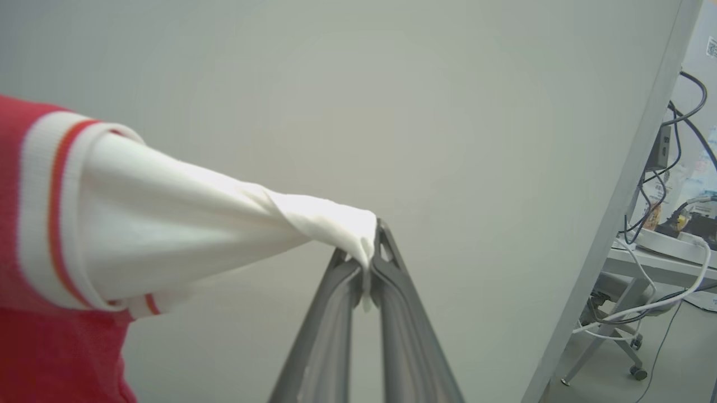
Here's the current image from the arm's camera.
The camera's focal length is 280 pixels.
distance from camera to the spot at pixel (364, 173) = 15 in
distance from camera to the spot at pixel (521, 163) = 14 in
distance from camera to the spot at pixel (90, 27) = 14 in
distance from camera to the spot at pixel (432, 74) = 14 in
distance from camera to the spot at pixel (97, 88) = 15 in
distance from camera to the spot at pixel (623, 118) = 14 in
